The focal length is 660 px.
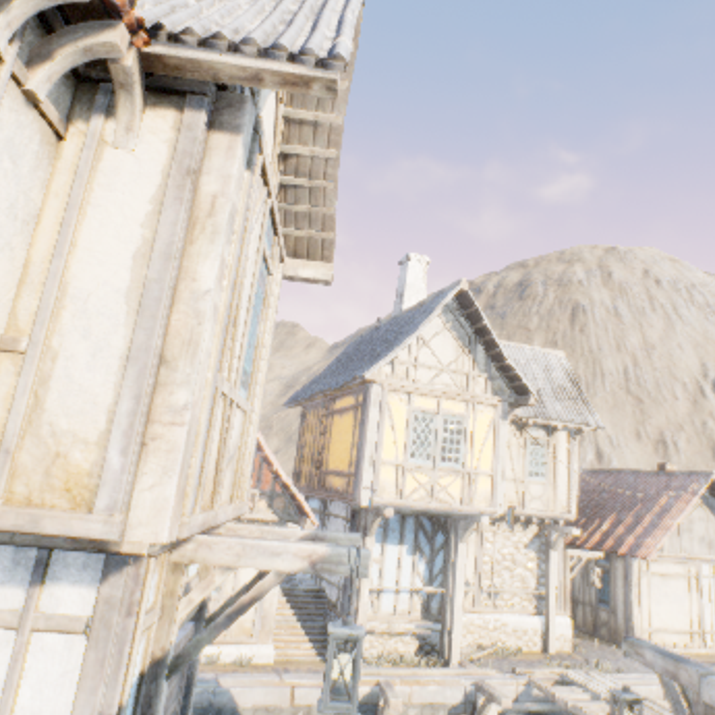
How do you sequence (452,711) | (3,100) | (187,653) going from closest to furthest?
1. (3,100)
2. (187,653)
3. (452,711)

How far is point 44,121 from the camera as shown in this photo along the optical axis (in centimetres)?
416

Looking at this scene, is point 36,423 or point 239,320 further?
point 239,320

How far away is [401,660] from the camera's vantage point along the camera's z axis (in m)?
19.0

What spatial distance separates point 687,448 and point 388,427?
61.5m

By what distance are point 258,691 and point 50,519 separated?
13.6 meters

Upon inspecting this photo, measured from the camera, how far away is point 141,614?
14.9 feet

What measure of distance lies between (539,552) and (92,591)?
20.4 metres

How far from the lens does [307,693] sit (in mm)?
16349

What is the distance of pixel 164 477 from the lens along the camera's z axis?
13.7 feet

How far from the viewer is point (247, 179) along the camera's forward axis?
483 centimetres

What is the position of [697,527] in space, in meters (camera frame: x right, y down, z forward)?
(12.46, 6.02, 24.55)

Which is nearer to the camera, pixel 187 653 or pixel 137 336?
pixel 137 336

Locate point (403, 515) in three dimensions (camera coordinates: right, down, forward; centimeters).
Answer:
(138, 435, 1989)

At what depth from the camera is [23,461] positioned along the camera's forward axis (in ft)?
13.4

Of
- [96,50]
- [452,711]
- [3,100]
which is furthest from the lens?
[452,711]

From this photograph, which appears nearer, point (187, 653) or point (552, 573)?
point (187, 653)

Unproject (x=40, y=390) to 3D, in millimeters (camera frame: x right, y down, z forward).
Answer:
(-1863, 158, 4139)

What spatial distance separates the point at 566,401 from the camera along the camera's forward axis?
2360cm

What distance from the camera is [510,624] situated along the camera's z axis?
21.9 metres

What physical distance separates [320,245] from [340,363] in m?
15.8

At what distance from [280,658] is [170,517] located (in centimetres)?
1583

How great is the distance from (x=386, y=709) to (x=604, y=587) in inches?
468
